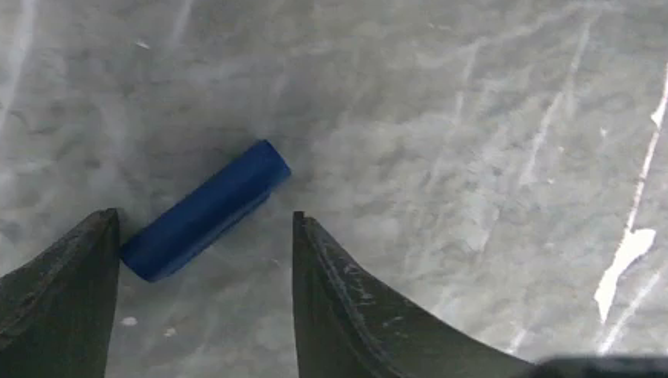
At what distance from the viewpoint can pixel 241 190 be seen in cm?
15.2

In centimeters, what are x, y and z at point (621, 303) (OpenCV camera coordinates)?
(8.9, 3.6, 22.7)

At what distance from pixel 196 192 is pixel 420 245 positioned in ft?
0.216

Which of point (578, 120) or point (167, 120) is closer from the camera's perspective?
point (167, 120)

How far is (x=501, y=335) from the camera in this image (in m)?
0.211

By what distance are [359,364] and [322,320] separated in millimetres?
25

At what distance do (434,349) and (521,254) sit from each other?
0.419 ft

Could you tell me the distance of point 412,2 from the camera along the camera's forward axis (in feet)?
0.516

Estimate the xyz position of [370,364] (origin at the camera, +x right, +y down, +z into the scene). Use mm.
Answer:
(4, 19, 73)

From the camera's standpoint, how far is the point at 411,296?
191 mm

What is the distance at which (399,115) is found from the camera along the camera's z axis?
16.7cm

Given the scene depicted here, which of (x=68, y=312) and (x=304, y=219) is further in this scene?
(x=304, y=219)

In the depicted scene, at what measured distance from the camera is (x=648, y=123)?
0.663 feet

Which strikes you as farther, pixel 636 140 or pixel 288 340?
pixel 636 140

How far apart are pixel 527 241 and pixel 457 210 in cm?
2.8

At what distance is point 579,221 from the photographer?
20.6 cm

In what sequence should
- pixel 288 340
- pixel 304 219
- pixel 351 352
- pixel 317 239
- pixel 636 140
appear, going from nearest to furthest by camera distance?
pixel 351 352 < pixel 317 239 < pixel 304 219 < pixel 288 340 < pixel 636 140

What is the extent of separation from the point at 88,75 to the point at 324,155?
0.195 ft

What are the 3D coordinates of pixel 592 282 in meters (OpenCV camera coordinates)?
(0.078, 0.028, 0.218)

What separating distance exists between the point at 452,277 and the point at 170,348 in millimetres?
81

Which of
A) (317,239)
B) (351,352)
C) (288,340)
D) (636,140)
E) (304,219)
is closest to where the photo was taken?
(351,352)

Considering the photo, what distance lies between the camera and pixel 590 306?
0.727 feet

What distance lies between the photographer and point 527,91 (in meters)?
0.181
